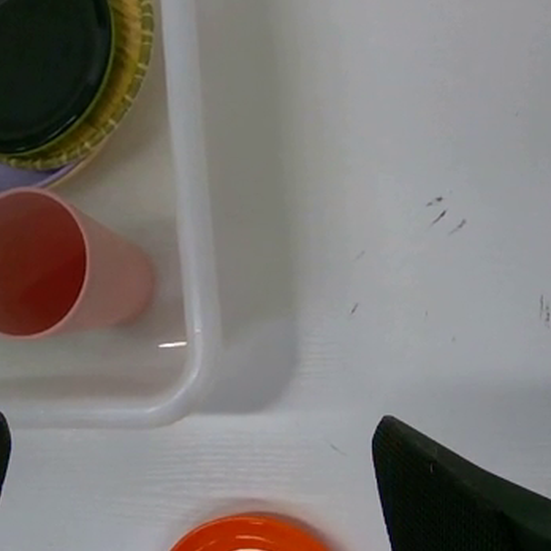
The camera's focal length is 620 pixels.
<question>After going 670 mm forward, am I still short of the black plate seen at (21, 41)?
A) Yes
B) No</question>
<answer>B)</answer>
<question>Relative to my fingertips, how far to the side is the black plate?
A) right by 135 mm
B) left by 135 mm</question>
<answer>B)</answer>
